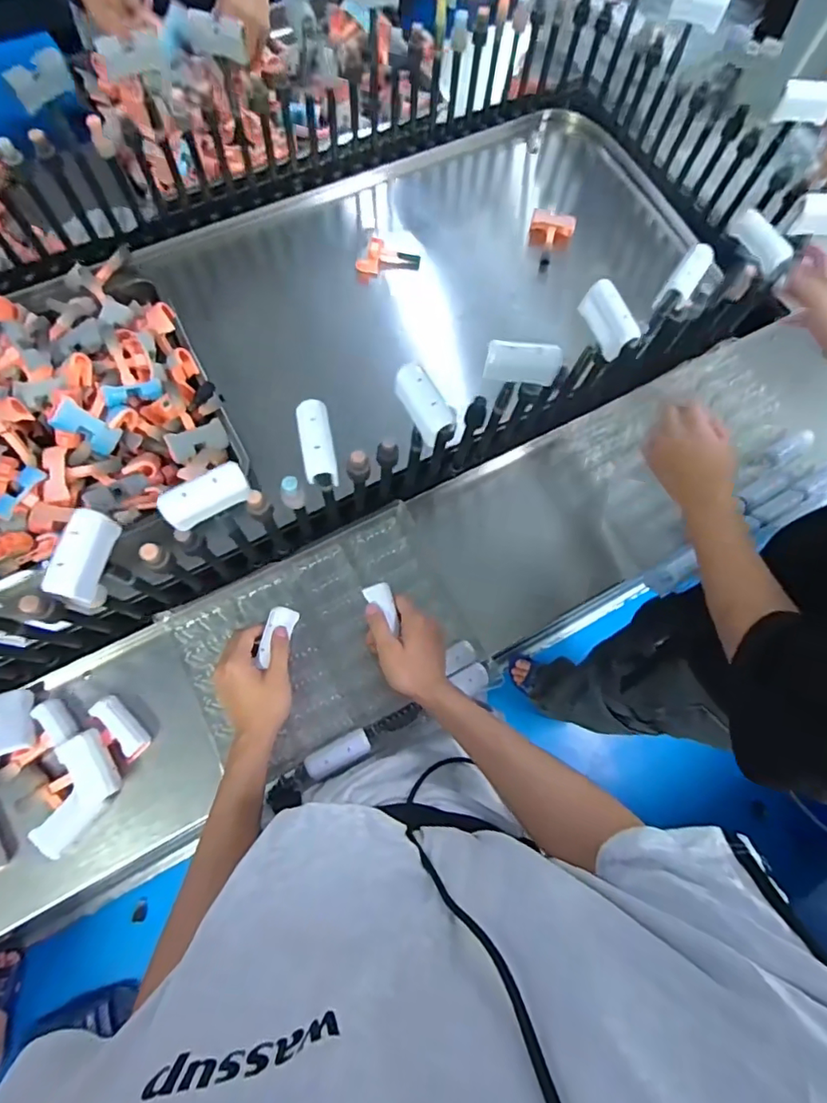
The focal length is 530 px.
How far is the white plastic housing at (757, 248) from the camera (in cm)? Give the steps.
Edges: (737, 214), (785, 269)
True size ≈ 8.6 cm
Size in pixels = √((785 - 737)² + (269 - 214)²) = 73 px
Depth = focal length × true size / size in pixels = 530 × 8.6 / 73 = 62.4 cm
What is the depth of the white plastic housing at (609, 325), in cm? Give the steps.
Edges: (598, 280), (635, 343)
True size ≈ 8.0 cm
Size in pixels = √((635 - 598)² + (343 - 280)²) = 73 px
Depth = focal length × true size / size in pixels = 530 × 8.0 / 73 = 58.1 cm
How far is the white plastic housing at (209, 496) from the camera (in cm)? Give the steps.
Edges: (163, 518), (245, 476)
True size ≈ 8.3 cm
Size in pixels = √((245 - 163)² + (518 - 476)²) = 92 px
Depth = focal length × true size / size in pixels = 530 × 8.3 / 92 = 47.8 cm
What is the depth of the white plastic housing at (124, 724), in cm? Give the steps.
Edges: (99, 699), (143, 753)
True size ≈ 8.2 cm
Size in pixels = √((143 - 99)² + (753 - 699)²) = 70 px
Depth = focal length × true size / size in pixels = 530 × 8.2 / 70 = 62.1 cm
